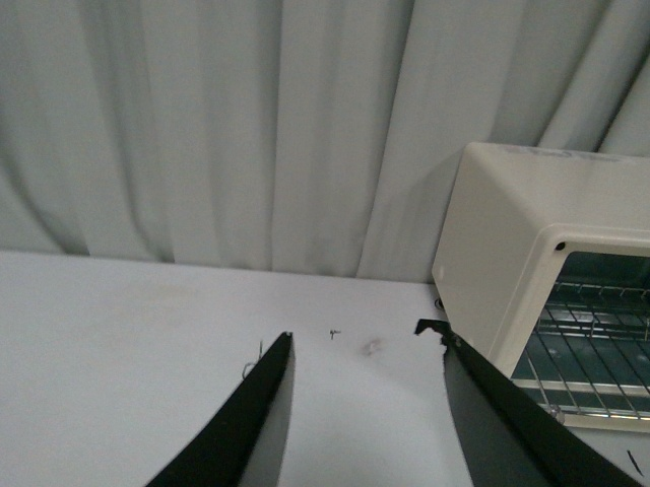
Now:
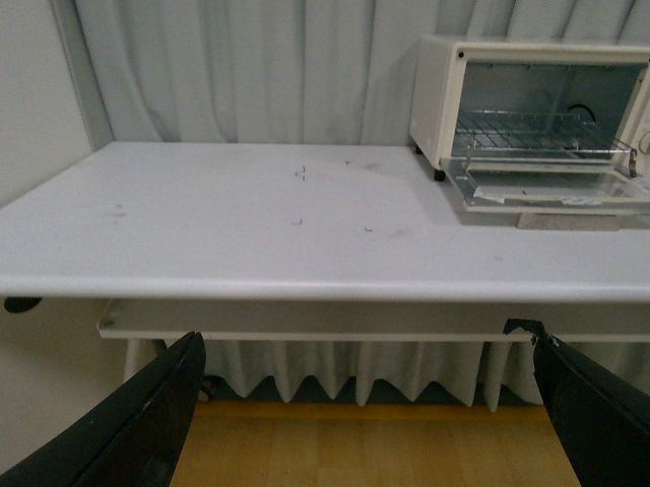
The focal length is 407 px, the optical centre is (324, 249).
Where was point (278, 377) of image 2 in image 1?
hidden
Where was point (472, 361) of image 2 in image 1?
hidden
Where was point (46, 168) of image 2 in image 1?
out of view
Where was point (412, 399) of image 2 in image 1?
hidden
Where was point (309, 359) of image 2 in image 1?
hidden
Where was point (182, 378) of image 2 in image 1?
on the gripper
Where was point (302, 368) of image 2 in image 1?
hidden
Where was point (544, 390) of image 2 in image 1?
on the gripper
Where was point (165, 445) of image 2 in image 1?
on the gripper
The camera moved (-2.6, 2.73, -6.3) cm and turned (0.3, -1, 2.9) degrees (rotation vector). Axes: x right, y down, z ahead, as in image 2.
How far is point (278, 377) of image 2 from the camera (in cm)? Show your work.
Match in image 1: hidden, so can't triangulate
Depth by eye: about 95.8 cm
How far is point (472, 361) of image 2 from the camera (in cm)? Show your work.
Match in image 1: hidden, so can't triangulate
Depth by eye: about 91.6 cm
